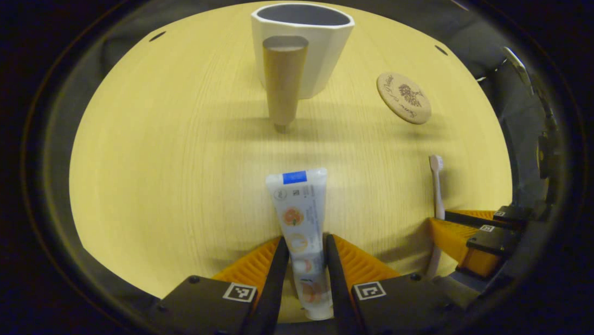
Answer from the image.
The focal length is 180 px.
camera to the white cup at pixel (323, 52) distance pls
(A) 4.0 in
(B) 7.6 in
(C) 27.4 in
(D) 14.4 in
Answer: A
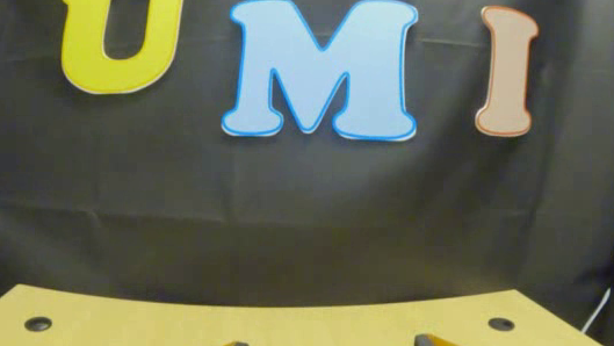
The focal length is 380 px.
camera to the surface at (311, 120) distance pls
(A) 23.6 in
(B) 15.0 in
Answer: A
